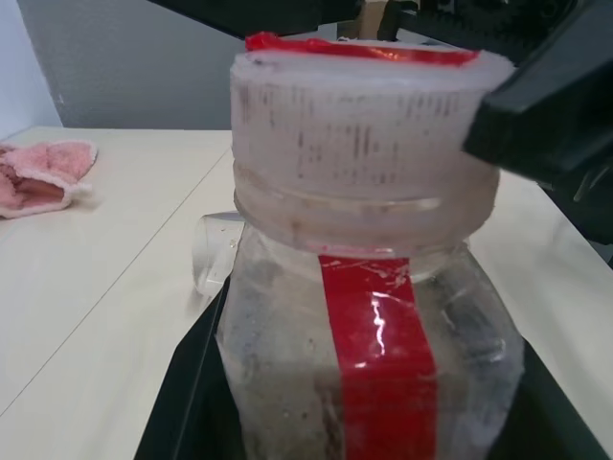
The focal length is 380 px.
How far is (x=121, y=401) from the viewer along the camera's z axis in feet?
0.738

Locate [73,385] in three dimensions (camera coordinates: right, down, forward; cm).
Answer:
(-14.6, 9.8, 23.6)

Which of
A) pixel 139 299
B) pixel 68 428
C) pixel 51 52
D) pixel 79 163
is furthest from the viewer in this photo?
pixel 51 52

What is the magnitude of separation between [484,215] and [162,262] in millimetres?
322

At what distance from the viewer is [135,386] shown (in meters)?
0.233

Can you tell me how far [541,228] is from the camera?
36.5cm

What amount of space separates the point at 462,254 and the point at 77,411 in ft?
0.806

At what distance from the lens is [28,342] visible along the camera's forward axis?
0.268 m

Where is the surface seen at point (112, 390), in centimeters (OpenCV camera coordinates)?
(-11.9, 9.9, 23.2)

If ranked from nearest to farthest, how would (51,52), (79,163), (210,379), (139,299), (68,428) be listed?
(210,379), (68,428), (139,299), (79,163), (51,52)

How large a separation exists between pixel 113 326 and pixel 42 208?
245 mm

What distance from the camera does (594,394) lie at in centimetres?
21.7

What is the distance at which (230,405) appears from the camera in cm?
6.0

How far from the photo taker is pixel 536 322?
26.5 cm

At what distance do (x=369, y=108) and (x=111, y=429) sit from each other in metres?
0.234

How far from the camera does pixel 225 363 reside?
61 millimetres

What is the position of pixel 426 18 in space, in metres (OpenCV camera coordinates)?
(0.034, -0.059, 0.106)

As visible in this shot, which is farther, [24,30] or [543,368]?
[24,30]

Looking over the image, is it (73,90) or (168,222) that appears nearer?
(168,222)

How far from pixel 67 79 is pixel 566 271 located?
87.7cm

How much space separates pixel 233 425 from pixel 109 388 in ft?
0.706

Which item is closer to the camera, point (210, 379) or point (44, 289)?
point (210, 379)

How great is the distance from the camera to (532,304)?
28.0 cm
